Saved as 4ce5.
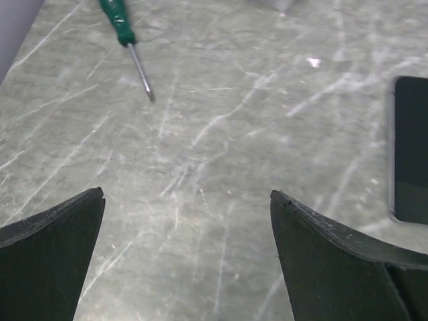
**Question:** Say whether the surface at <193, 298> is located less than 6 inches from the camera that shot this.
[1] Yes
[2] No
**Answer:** 2

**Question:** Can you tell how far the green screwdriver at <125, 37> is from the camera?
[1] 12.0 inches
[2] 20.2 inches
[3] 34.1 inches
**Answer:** 1

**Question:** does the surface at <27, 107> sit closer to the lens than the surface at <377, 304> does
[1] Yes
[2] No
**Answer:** 2

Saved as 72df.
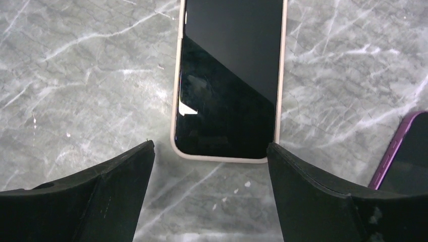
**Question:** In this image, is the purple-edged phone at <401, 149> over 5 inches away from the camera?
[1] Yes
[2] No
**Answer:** 1

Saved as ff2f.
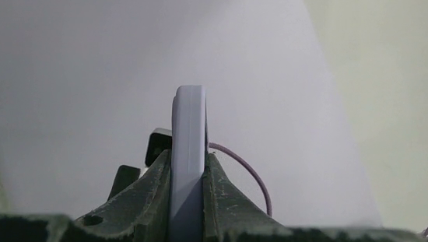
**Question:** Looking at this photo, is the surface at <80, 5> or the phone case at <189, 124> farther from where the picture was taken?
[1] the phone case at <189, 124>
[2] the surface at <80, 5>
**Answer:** 2

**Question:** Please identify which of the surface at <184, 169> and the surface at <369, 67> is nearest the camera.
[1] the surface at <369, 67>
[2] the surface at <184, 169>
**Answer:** 2

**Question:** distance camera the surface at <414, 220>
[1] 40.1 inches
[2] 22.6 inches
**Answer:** 1

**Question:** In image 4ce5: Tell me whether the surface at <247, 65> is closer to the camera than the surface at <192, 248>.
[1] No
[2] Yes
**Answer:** 1

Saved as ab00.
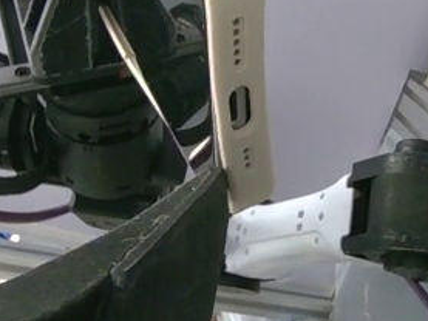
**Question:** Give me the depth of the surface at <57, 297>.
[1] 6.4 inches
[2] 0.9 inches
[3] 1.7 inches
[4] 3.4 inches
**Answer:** 4

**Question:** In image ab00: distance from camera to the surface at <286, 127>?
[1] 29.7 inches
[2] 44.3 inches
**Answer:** 1

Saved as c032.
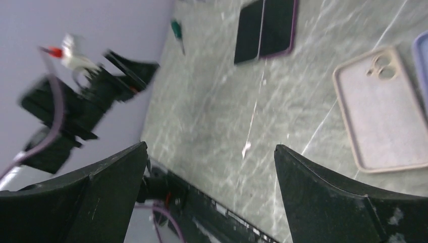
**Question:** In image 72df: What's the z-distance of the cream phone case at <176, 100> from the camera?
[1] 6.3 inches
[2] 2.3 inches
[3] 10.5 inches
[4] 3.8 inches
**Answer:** 1

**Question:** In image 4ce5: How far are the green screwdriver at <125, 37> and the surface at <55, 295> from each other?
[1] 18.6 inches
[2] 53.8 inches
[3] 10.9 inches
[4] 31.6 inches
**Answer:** 3

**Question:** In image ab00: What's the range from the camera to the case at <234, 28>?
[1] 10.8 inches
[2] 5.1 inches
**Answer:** 2

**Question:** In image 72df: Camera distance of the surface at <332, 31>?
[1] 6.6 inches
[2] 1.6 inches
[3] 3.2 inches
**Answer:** 1

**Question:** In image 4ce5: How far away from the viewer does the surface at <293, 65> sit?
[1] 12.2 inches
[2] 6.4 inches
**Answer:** 1

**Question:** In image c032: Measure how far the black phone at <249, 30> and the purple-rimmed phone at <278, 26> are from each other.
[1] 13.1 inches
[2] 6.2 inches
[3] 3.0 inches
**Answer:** 3

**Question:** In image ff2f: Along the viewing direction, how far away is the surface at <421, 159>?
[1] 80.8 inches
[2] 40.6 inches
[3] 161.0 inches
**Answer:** 2

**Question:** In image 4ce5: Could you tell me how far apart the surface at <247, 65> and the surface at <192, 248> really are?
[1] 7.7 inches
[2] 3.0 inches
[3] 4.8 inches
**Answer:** 1

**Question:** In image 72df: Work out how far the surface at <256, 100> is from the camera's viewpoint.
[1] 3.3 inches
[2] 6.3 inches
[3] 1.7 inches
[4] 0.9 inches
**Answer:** 2

